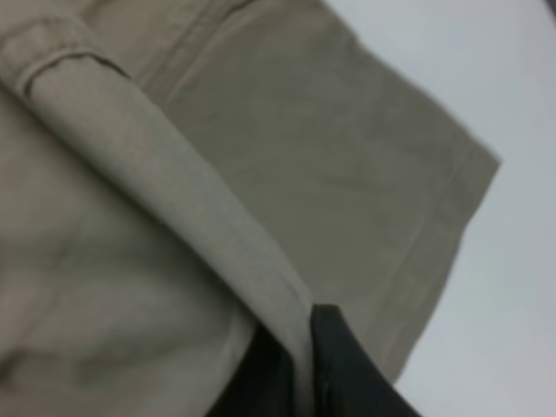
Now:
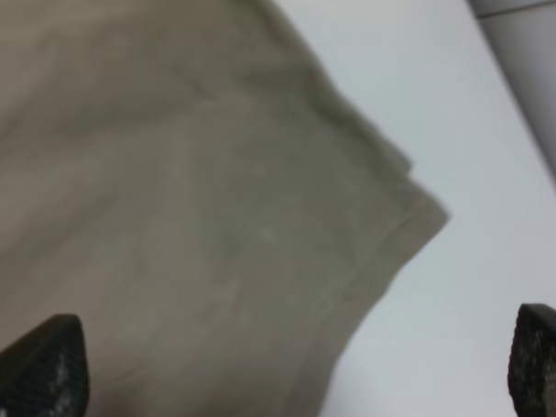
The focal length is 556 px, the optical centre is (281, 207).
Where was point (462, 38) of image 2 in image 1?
[519, 33]
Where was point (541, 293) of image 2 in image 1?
out of view
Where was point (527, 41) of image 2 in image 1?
out of view
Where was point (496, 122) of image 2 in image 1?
out of view
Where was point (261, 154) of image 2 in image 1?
[340, 144]
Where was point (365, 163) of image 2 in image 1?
[433, 149]
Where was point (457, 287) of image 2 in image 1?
[528, 262]
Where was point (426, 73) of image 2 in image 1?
[487, 67]
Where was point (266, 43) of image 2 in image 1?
[341, 50]
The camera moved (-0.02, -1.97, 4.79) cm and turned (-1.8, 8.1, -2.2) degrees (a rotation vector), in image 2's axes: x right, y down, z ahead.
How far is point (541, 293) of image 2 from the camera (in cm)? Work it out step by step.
Same point in image 1: out of view, so can't triangulate
Depth ~ 38.8 cm
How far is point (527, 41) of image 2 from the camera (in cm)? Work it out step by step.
Same point in image 1: out of view, so can't triangulate
Depth ~ 36.3 cm
